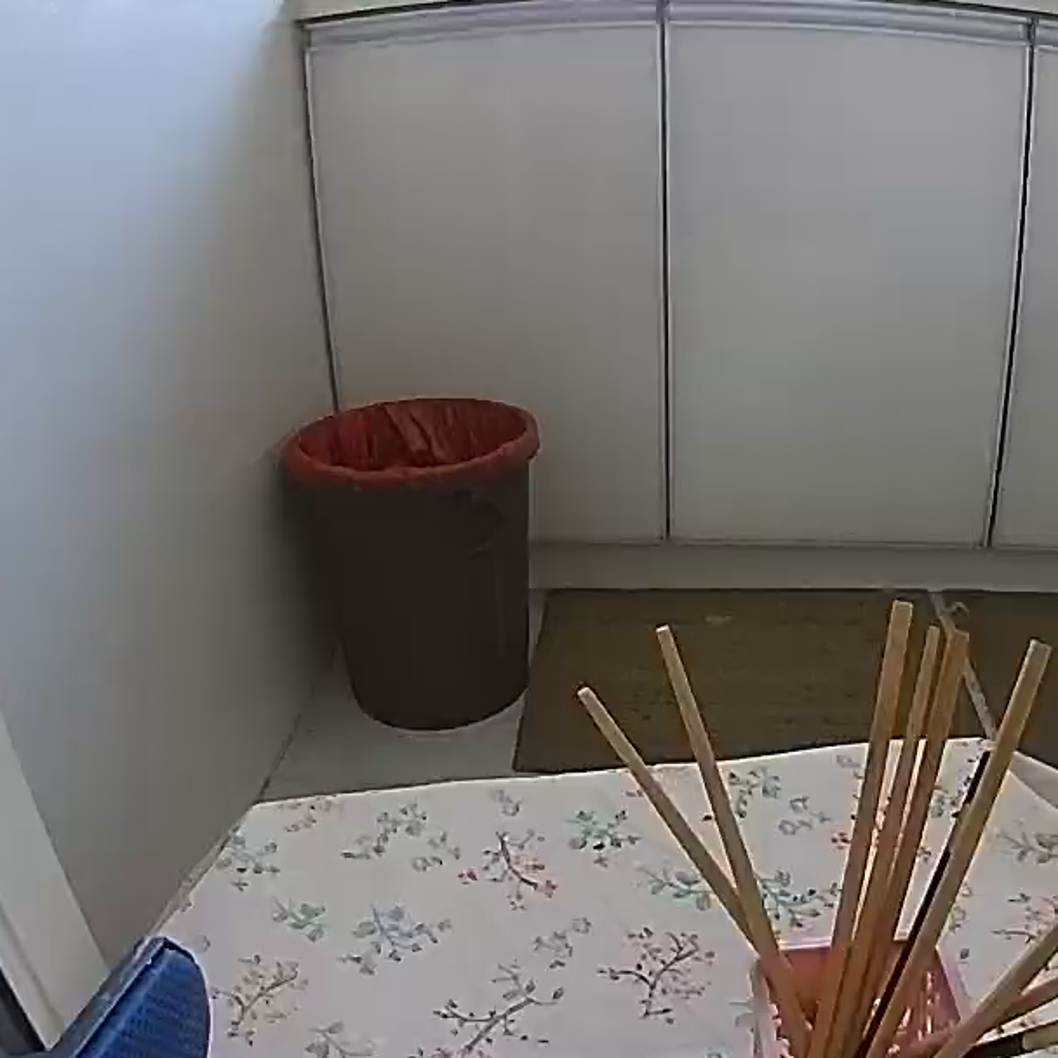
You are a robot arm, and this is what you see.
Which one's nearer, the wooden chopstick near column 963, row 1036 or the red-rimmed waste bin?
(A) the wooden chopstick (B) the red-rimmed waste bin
(A) the wooden chopstick
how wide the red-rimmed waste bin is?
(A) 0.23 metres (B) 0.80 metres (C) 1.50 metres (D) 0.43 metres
(A) 0.23 metres
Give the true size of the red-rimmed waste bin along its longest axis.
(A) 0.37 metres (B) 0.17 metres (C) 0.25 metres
(A) 0.37 metres
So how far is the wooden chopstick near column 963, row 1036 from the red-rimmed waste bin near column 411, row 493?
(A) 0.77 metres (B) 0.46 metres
(A) 0.77 metres
